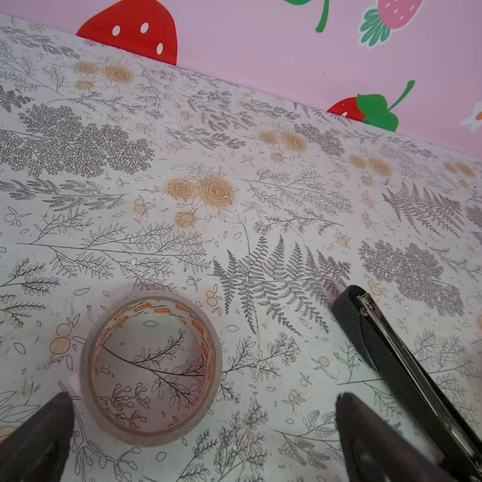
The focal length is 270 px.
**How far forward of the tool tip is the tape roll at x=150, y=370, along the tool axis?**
Ignoring sideways offset, the tape roll at x=150, y=370 is ahead of the fingertips along the gripper's pointing direction by 77 mm.

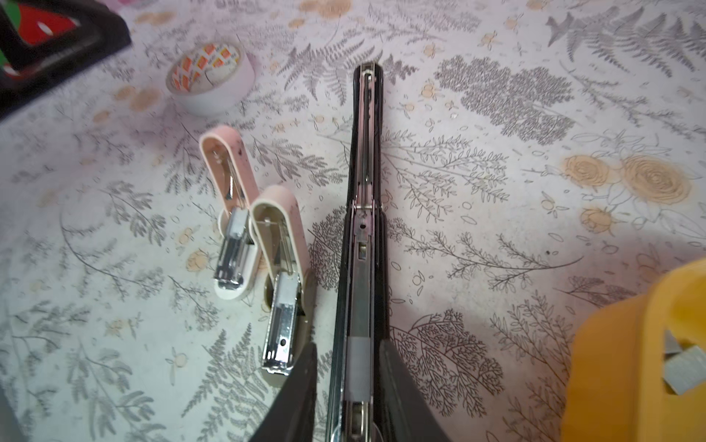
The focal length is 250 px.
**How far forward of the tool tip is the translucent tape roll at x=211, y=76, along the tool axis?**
Ignoring sideways offset, the translucent tape roll at x=211, y=76 is ahead of the fingertips along the gripper's pointing direction by 285 mm.

